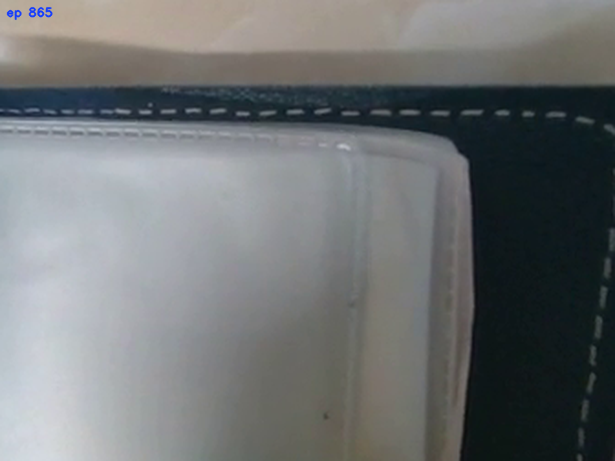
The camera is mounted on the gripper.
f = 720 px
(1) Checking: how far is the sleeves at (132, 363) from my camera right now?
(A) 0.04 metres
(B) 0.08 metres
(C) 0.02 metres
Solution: B
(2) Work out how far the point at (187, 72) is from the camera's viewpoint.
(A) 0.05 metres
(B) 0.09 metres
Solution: B
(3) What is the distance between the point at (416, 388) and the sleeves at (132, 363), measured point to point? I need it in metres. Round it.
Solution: 0.03 metres.
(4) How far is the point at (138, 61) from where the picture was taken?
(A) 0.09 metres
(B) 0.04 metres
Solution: A
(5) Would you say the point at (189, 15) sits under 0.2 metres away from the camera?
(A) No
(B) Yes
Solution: B
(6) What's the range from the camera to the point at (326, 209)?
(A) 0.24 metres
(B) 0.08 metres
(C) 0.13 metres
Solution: B
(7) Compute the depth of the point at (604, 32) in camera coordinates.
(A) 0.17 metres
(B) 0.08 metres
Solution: B
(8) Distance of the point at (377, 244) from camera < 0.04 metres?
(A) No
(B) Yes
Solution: A
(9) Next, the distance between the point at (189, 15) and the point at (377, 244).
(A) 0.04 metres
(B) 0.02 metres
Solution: A
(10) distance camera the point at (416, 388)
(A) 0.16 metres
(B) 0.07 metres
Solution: B
